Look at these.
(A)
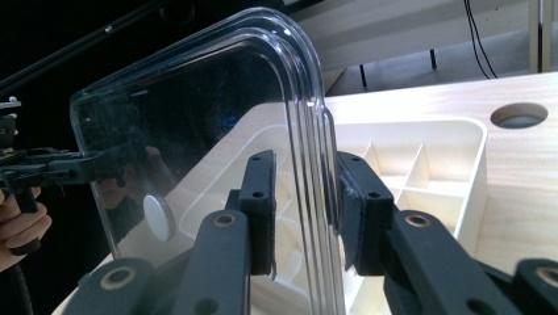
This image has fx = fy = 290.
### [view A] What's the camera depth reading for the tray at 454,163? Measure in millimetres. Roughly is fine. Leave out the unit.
286

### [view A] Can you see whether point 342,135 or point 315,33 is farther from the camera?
point 315,33

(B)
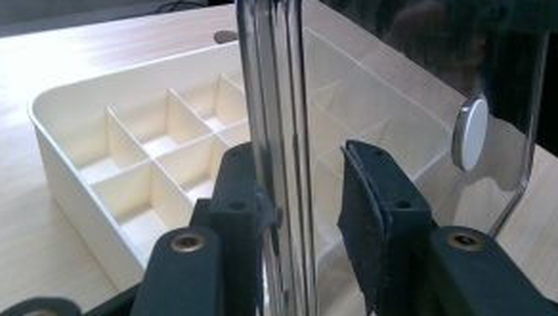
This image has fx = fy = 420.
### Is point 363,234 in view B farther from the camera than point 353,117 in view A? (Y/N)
N.

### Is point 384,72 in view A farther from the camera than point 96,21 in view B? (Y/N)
Y.

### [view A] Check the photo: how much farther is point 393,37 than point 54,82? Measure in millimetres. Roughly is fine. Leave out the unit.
309

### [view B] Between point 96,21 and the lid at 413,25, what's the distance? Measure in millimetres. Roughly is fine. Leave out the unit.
1675

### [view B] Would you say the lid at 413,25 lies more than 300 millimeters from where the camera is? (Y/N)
N.

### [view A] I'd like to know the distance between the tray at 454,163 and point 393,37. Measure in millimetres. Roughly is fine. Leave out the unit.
1316

